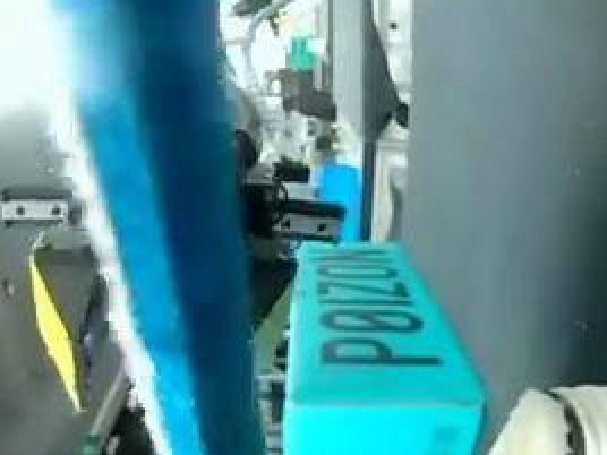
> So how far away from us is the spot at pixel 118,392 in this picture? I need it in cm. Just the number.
370.8
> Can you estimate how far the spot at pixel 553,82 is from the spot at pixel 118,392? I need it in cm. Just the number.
413.7
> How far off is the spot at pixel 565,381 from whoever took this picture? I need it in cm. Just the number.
22.7
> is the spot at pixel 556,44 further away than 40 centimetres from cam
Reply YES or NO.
NO
